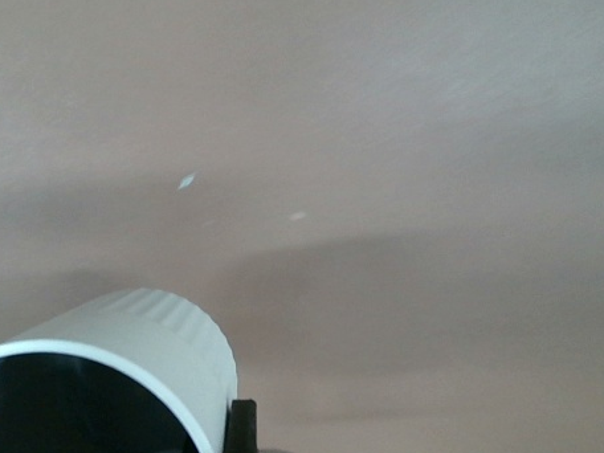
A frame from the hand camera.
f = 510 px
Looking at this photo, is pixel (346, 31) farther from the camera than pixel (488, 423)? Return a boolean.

false

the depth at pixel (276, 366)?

About 296 millimeters.

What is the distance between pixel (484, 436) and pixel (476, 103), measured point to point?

Somewhere around 192 millimeters.

